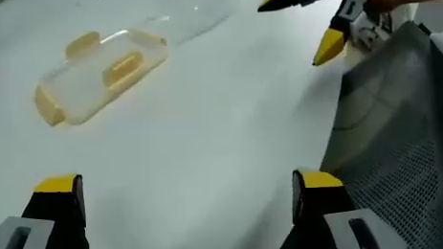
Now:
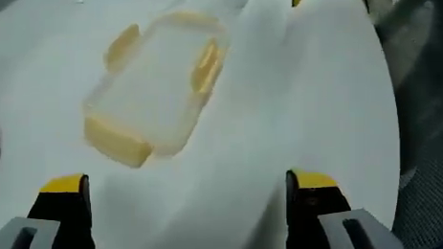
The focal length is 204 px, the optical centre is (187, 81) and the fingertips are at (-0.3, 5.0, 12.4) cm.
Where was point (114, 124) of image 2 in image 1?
[54, 96]
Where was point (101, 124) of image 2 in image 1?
[43, 92]
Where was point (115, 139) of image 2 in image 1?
[46, 102]
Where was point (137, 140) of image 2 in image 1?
[55, 106]
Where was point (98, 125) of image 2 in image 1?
[41, 92]
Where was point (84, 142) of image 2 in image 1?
[32, 100]
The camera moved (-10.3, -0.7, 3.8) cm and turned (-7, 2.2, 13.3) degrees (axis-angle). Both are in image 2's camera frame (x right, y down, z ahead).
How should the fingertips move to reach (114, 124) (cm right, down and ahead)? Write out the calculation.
Match in image 1: (54, 96)
Lens distortion: too large to triangulate
Depth by eye ≈ 17.4 cm
Right of the camera ≈ -6.6 cm
Down from the camera ≈ 3.9 cm
From the fingertips = (right, down, depth) − fingertips = (-6.6, 3.9, 17.4) − (-0.3, 5.0, 12.4) = (-6.3, -1.1, 5.0) cm
Is that point where the fingertips would close? no
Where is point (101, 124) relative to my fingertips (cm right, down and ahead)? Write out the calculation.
Match in image 1: (43, 92)
Lens distortion: too large to triangulate
Depth by eye ≈ 15.5 cm
Right of the camera ≈ -7.1 cm
Down from the camera ≈ 3.6 cm
From the fingertips = (right, down, depth) − fingertips = (-7.1, 3.6, 15.5) − (-0.3, 5.0, 12.4) = (-6.8, -1.4, 3.1) cm
Is that point where the fingertips would close? no
